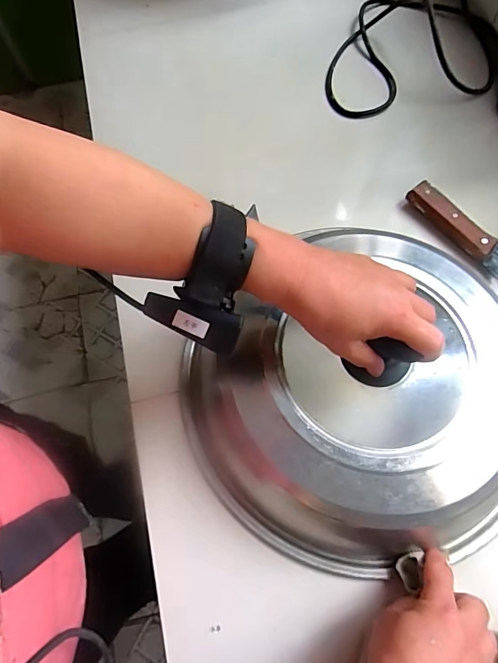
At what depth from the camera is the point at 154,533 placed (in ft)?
1.32

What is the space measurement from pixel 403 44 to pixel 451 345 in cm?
53.3

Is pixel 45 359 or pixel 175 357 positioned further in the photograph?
pixel 45 359

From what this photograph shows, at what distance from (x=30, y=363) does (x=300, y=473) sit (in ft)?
3.84

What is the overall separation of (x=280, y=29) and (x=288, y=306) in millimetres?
644

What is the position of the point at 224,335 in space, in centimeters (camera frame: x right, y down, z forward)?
(-1.7, 0.2, 28.8)

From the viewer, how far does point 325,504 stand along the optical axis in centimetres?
33.3

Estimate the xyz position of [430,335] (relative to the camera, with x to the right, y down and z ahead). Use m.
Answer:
(0.127, 0.003, 0.295)

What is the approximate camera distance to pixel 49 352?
1.26m

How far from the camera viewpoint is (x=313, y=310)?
282mm

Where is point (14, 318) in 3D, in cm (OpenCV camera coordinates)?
(-74.1, -4.0, 128.7)

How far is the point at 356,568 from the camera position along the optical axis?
37.1 centimetres

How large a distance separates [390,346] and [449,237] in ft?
0.82

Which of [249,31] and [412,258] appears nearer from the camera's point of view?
[412,258]

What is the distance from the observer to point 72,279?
130.6 cm

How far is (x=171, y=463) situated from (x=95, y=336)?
3.055 feet

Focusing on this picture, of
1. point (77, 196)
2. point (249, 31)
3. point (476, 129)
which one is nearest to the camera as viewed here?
point (77, 196)

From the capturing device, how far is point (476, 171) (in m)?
0.54

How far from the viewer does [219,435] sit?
420 millimetres

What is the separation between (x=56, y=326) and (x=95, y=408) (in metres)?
0.28

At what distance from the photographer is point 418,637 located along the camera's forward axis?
0.29m

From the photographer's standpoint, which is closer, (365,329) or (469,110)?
(365,329)

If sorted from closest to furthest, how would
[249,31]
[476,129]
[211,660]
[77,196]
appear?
[77,196], [211,660], [476,129], [249,31]
